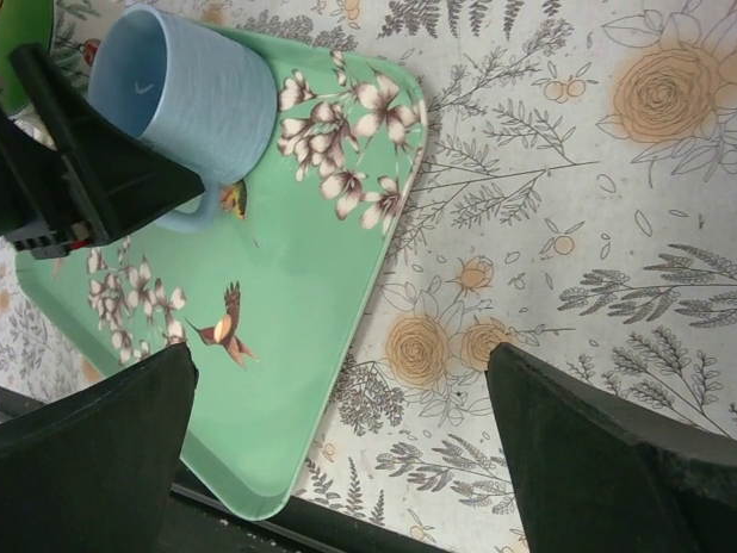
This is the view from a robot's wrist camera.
Query: Fingertips to the tray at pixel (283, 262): how far in inches? A rough figure will do. Leave out the unit.
Result: 8
Query: how far is the light blue mug away from the gripper tips
Give it in inches. A rough figure will do. Leave out the unit.
Result: 9
